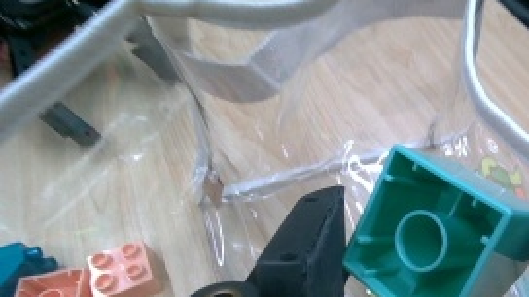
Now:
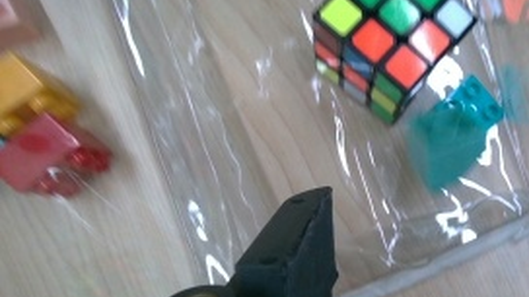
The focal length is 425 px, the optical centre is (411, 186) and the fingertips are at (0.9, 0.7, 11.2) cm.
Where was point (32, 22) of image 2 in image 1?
[159, 279]
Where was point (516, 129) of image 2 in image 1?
out of view
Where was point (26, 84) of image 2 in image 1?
out of view
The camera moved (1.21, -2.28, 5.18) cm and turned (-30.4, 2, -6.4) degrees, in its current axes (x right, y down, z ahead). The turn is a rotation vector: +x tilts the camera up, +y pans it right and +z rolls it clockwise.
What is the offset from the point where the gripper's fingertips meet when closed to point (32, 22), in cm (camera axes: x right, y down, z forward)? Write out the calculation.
In image 1: (159, 279)
Lens distortion: small
With the camera's turn undone = (159, 279) rotated by (30.4, -2, 6.4) degrees = (130, 15)
Shift in x = 130 - 32 = 98 px
Pixels from centre = 130 - 411 = -281 px
Depth = (focal length * move right - pixels from centre * move ahead) / shift = (425 * 1.21 - (-281) * 5.18) / 98 = (514.25 - (-1455.58)) / 98 = 1969.83 / 98 = 20.1 cm
Right of the camera: about -18.1 cm
Down from the camera: about -7.8 cm
Offset = (right, down, depth) - fingertips = (-18.1, -7.8, 20.1) - (0.9, 0.7, 11.2) = (-19.0, -8.5, 8.9) cm
Between the fingers? no
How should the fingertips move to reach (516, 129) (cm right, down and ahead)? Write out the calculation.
In image 1: out of view, so can't triangulate
Depth by eye: about 26.8 cm
Right of the camera = (x - centre x) * depth / focal length = (516 - 411) * 26.8 / 425 = 6.6 cm
Down from the camera = (y - centre y) * depth / focal length = (129 - 186) * 26.8 / 425 = -3.6 cm
Offset = (right, down, depth) - fingertips = (6.6, -3.6, 26.8) - (0.9, 0.7, 11.2) = (5.7, -4.3, 15.6) cm
Between the fingers? no
